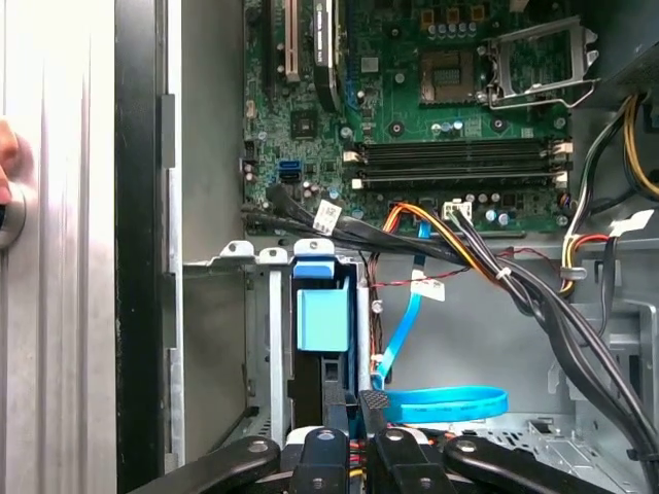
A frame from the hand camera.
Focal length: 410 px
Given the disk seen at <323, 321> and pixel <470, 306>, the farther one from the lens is pixel <470, 306>.
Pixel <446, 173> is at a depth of 304mm.
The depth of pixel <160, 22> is 173mm.
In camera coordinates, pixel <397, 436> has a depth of 113mm.
